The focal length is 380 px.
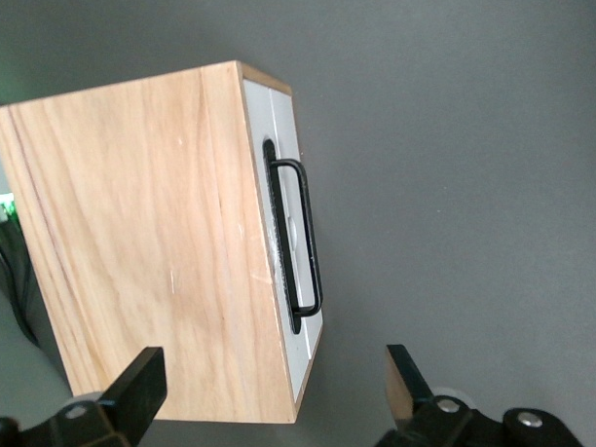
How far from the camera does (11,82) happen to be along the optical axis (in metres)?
0.59

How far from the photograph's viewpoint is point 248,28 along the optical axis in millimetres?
501

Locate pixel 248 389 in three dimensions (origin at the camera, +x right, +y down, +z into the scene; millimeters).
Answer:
(-50, 167, 378)

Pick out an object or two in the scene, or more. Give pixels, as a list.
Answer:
- handle [301,240]

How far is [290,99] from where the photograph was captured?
0.50 m

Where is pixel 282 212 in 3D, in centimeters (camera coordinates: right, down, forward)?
(-1.5, -1.1, 38.8)

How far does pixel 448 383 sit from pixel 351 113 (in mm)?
421

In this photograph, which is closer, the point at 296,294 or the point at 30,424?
the point at 296,294

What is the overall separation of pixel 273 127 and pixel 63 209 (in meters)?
0.23

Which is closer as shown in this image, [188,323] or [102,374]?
[188,323]

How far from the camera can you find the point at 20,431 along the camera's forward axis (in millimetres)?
103

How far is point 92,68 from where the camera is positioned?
558 millimetres

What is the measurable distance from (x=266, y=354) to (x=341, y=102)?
330mm

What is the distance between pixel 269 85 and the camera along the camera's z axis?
398 mm

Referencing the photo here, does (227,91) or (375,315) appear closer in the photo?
(227,91)

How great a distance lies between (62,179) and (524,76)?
20.69 inches

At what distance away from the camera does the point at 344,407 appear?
1.992 feet

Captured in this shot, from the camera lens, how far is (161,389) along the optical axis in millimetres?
148
